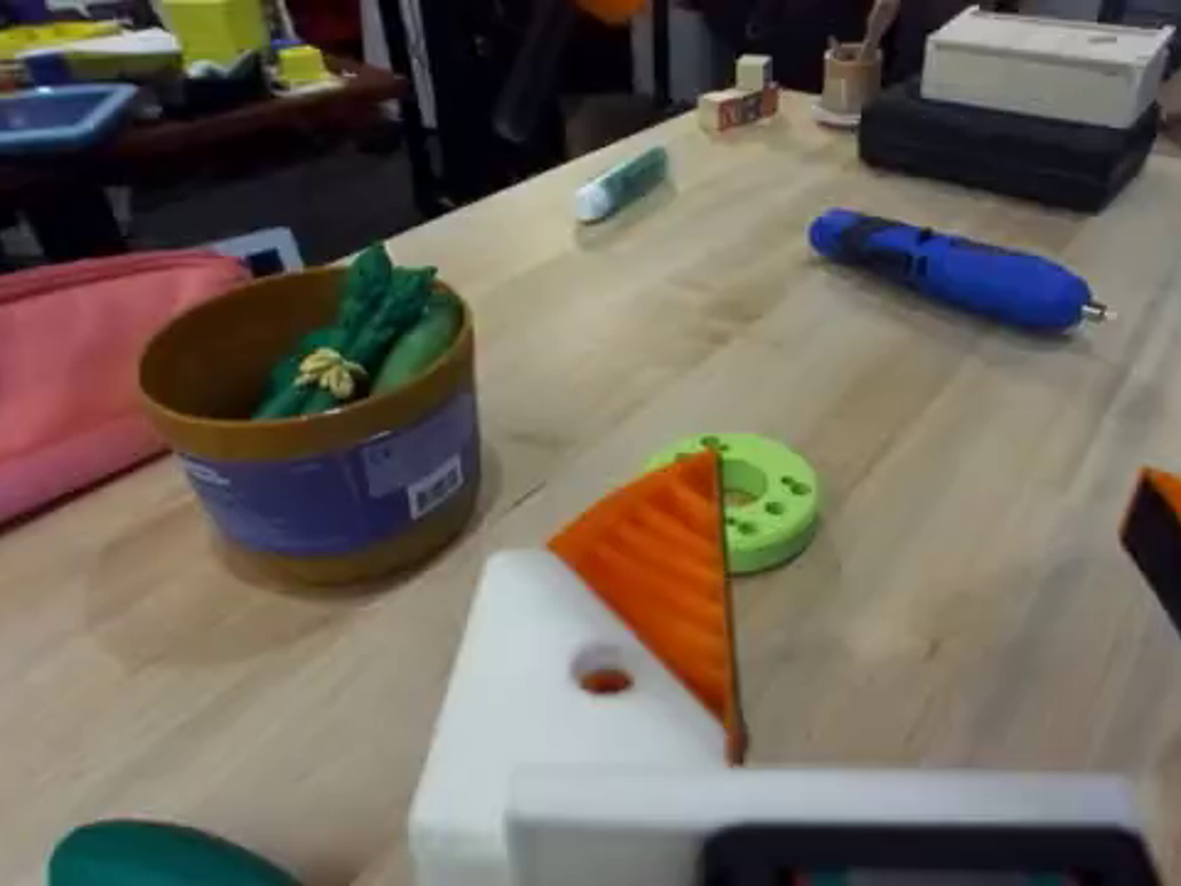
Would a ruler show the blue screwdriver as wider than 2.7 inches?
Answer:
No.
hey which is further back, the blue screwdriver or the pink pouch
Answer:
The blue screwdriver.
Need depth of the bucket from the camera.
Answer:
Around 13.3 inches.
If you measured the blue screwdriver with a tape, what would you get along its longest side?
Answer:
Around 8.4 inches.
